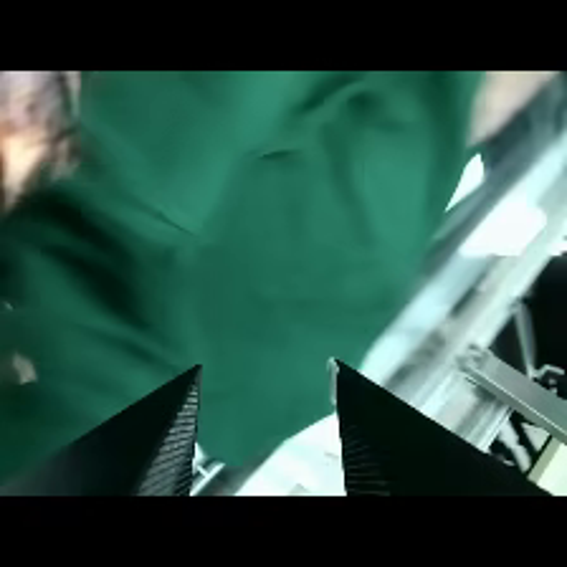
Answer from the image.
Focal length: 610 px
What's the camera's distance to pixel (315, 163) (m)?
0.454
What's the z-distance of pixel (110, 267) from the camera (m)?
0.359
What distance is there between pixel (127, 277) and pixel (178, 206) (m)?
0.054
